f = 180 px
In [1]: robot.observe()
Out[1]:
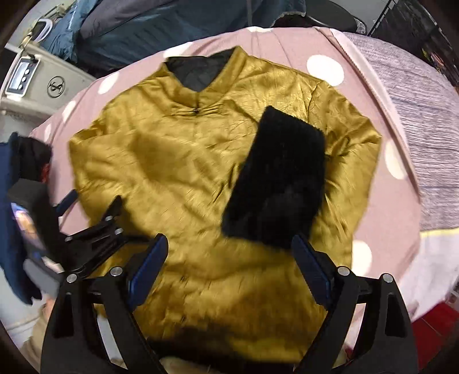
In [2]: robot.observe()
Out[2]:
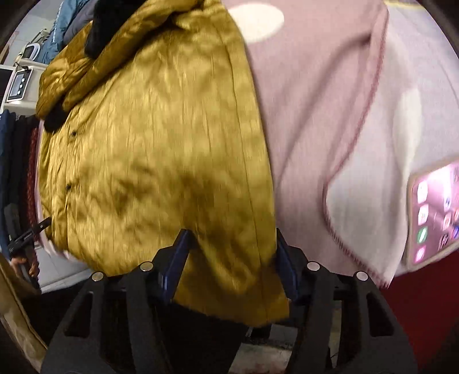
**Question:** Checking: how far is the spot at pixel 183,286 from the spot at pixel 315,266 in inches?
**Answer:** 4.4 in

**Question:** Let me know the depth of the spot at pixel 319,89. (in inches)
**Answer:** 4.2 in

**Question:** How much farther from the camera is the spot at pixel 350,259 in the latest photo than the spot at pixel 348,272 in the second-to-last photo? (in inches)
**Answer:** 1.6 in

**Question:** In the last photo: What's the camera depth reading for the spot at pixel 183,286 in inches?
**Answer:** 5.2 in

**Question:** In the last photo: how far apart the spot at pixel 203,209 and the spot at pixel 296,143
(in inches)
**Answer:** 3.2 in

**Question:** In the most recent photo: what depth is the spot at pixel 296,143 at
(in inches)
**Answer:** 4.6 in

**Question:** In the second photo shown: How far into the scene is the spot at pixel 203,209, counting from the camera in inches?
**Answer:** 4.8 in

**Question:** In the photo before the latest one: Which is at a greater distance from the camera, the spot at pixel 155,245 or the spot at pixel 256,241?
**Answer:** the spot at pixel 256,241

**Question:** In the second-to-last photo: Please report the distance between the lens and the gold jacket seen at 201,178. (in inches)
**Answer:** 9.3 in

